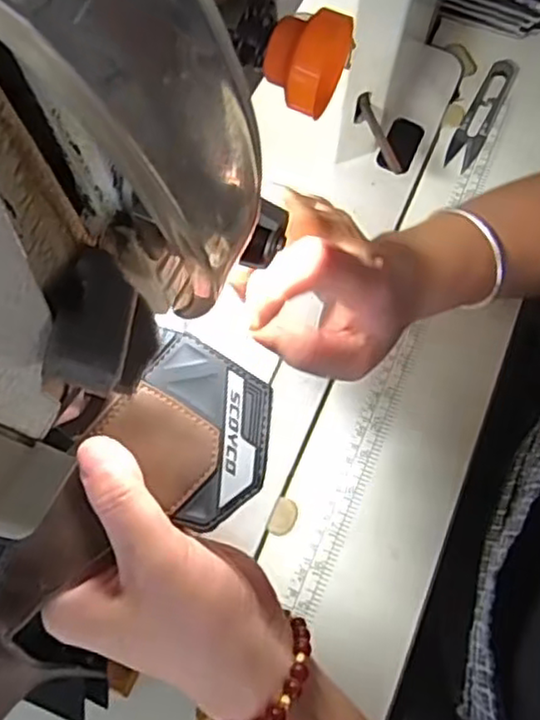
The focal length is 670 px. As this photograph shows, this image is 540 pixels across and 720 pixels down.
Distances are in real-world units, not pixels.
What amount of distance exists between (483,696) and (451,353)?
9.36 inches

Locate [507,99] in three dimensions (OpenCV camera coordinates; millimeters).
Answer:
(206, -225, 536)

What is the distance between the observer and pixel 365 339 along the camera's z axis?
0.313 m

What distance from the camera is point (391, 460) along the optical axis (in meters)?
0.470

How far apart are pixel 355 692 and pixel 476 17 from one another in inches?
21.38

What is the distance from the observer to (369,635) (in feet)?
1.411

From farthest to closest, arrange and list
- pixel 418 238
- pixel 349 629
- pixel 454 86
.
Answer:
1. pixel 454 86
2. pixel 349 629
3. pixel 418 238

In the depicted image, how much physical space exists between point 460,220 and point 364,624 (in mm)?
256

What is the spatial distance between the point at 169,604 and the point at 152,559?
0.018 metres

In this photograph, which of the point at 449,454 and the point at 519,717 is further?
the point at 449,454

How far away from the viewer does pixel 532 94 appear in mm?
536

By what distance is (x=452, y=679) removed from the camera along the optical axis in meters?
0.553

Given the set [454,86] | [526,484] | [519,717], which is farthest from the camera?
[454,86]

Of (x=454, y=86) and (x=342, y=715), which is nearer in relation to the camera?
(x=342, y=715)

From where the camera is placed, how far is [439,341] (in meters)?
0.478

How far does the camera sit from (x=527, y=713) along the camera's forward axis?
10.94 inches

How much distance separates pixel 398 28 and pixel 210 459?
0.279 m

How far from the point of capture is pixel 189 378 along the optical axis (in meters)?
0.296

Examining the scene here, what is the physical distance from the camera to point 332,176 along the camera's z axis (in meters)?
0.551

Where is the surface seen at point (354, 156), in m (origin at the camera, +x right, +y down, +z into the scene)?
(0.071, -0.169, 0.528)

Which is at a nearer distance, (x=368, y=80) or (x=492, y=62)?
(x=368, y=80)

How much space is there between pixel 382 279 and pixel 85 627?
0.184 m

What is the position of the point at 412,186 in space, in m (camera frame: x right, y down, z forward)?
(0.118, -0.143, 0.523)
